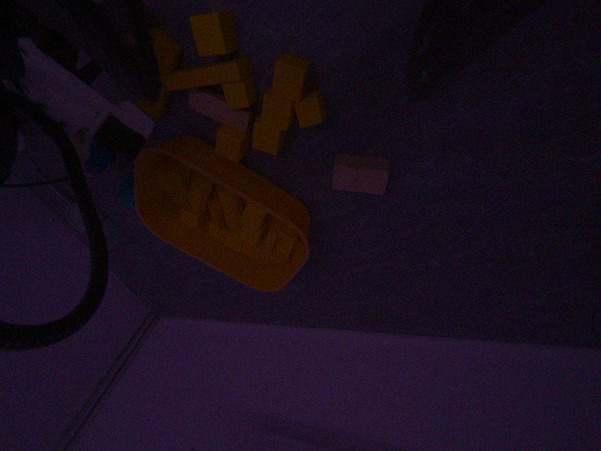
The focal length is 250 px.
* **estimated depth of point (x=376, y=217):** 0.348 m
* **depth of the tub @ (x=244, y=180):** 0.313 m
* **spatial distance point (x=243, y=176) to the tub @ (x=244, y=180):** 0.009 m
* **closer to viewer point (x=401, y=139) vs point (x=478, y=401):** point (x=401, y=139)
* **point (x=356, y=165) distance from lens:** 0.283 m
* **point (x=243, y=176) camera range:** 0.318 m
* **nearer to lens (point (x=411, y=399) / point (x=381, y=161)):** point (x=381, y=161)
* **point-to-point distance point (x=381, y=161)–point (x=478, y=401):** 0.411 m
